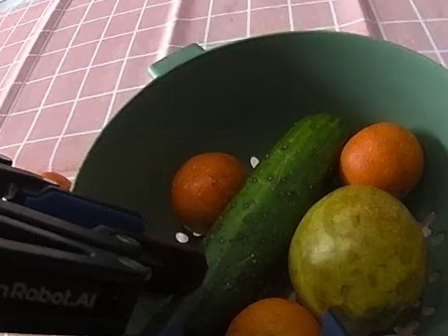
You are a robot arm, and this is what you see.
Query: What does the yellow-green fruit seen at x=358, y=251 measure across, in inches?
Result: Close to 2.4in.
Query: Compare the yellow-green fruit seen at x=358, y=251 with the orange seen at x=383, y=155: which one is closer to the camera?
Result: The yellow-green fruit is nearer the lens.
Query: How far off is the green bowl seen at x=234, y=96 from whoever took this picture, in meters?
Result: The camera is 0.261m from the green bowl seen at x=234, y=96.
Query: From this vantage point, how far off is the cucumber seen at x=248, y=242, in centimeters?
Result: I'd say 21.2cm.
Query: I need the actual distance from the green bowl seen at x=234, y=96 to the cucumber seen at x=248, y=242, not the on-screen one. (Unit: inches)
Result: It comes to 3.7in.
